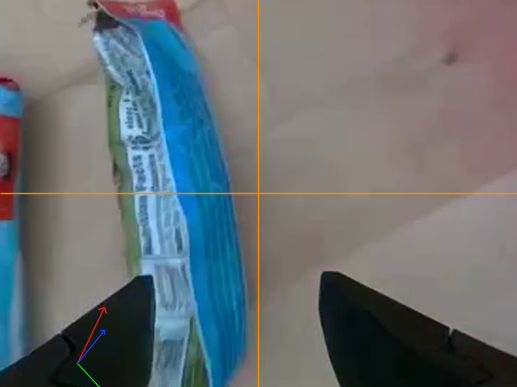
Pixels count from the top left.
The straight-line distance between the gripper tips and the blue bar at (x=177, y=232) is 22 mm.
